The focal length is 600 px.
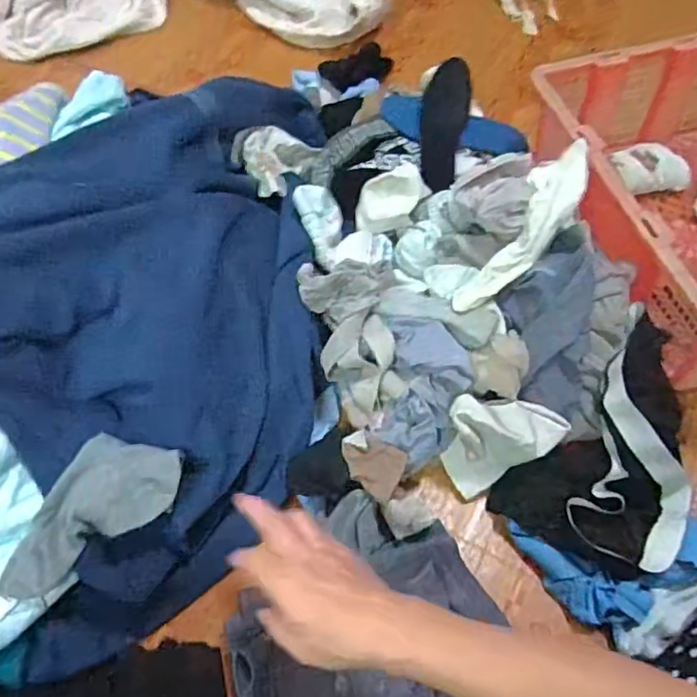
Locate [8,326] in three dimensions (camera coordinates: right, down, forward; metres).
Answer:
(-0.305, -0.020, 0.518)

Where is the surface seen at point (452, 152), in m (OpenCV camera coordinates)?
(0.152, -0.289, 0.875)

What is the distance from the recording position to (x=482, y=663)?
387mm

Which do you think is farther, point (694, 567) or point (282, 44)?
point (282, 44)

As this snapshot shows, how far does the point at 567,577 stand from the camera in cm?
60.6

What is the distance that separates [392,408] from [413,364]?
0.055 metres

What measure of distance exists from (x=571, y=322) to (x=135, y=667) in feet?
1.791

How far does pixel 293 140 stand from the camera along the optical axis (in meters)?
0.842

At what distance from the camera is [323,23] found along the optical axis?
107.2cm

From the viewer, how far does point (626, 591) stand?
584 mm

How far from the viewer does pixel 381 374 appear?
632 millimetres

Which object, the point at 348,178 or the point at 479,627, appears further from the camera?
the point at 348,178

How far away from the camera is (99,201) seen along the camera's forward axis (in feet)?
1.876

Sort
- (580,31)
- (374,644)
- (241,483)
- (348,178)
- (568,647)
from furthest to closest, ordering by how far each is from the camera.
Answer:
(580,31) > (348,178) > (241,483) > (374,644) > (568,647)

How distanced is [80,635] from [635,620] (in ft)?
1.707

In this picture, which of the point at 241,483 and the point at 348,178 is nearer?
the point at 241,483

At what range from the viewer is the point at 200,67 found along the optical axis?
1.097m

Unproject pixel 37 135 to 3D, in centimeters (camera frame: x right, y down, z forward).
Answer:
(-34.9, -23.9, 64.1)

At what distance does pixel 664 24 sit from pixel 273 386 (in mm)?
1125

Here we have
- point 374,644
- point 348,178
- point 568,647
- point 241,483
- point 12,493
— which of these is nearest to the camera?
point 568,647

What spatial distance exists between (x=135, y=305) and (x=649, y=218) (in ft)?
1.842

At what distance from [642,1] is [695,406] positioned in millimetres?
945

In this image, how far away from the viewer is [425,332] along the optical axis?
0.648 metres
